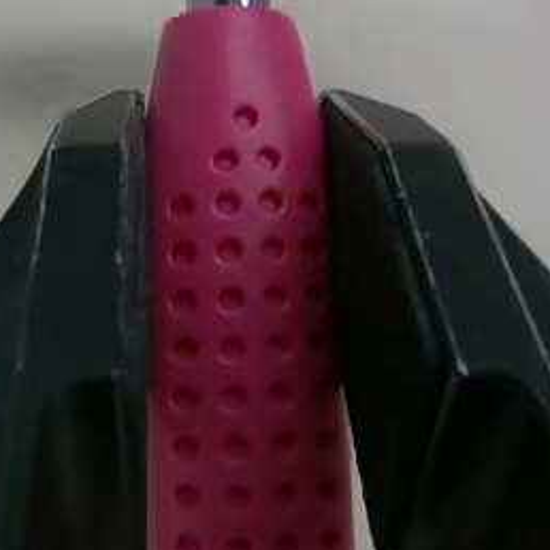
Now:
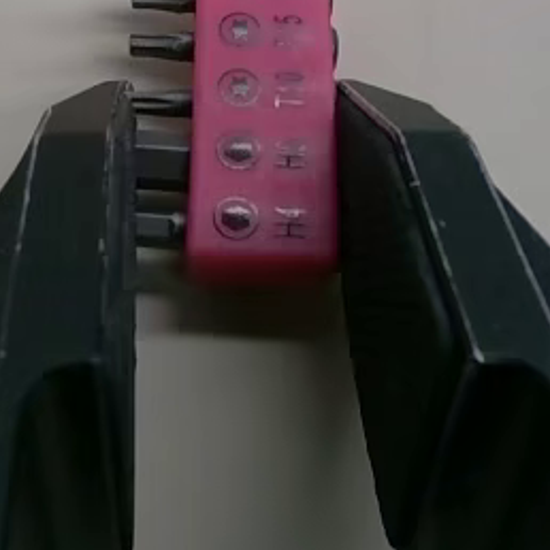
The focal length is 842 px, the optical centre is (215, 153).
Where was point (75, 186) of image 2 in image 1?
on the gripper
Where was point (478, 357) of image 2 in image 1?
on the gripper
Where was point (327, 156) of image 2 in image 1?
moved
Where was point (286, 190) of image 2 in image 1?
moved
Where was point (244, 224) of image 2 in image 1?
moved
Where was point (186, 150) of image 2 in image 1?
moved
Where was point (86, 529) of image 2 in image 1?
on the gripper
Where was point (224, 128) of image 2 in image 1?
moved
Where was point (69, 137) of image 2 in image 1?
on the gripper
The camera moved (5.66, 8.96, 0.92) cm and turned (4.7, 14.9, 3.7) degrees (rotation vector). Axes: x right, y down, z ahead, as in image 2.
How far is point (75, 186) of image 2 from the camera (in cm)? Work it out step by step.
In image 1: it moves with the camera, so can't triangulate
Estimated depth ≈ 7.0 cm
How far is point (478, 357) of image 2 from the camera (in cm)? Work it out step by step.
In image 1: it moves with the camera, so can't triangulate
Estimated depth ≈ 5.9 cm
